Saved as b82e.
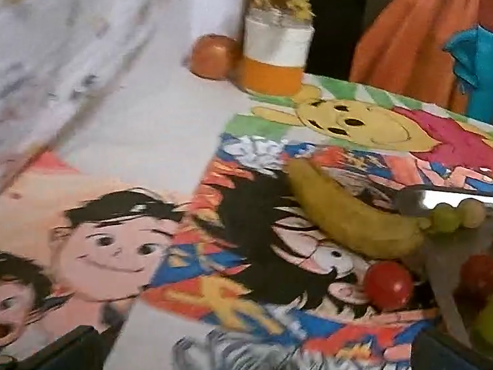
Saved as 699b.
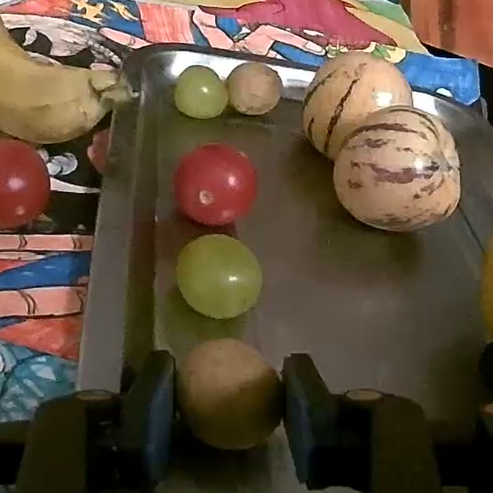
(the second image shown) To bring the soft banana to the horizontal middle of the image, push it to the right.
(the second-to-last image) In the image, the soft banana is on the right.
